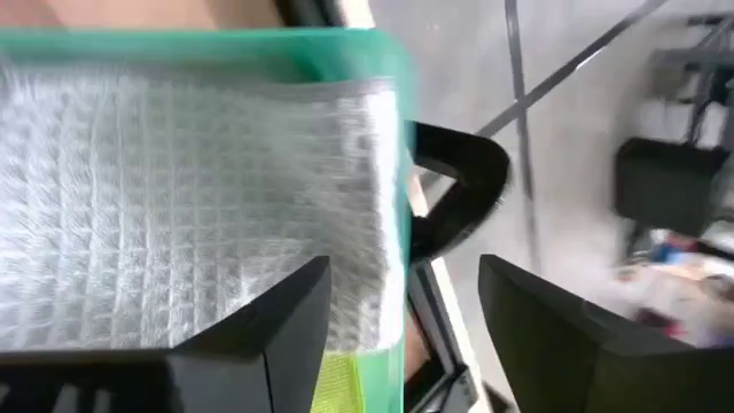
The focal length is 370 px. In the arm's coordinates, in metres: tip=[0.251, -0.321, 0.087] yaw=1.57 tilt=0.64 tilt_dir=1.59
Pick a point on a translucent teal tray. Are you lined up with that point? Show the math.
Translucent teal tray: at (304, 64)
Going straight down, the gripper lands at: (365, 245)
Offset right in the picture: about -0.006 m
Offset up in the picture: about 0.057 m
Picture right, in the arm's axes = (cos(yaw), sin(yaw)) = (cos(1.57), sin(1.57)) = (0.001, 1.000)
Picture up, in the arm's axes = (-sin(yaw), cos(yaw)) = (-1.000, 0.001)
Move = offset right * picture right + offset up * picture up = -0.006 * (0.001, 1.000) + 0.057 * (-1.000, 0.001) = (-0.057, -0.006) m
Target = tip + move = (0.251, -0.321) + (-0.057, -0.006) = (0.194, -0.327) m
Distance to move = sqrt((-0.057)^2 + (-0.006)^2) = 0.057 m
Lined up (within 0.02 m)? 0.057 >= 0.02, so no
